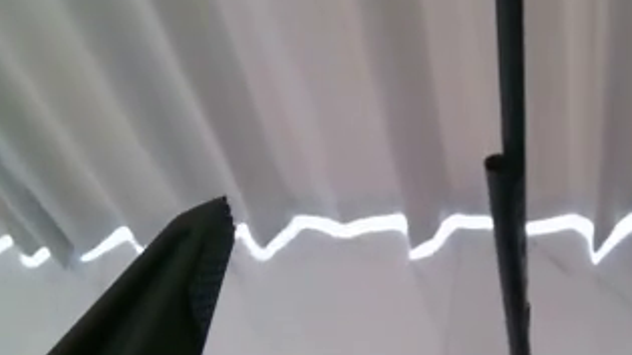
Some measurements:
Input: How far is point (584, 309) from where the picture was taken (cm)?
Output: ~125.6 cm
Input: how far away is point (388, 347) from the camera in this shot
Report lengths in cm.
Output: ~133.0 cm
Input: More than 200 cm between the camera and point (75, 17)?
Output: no
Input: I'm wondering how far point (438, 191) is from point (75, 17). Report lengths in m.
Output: ~0.802 m
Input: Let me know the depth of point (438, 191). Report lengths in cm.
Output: ~145.9 cm
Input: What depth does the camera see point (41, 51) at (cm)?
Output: ~142.8 cm
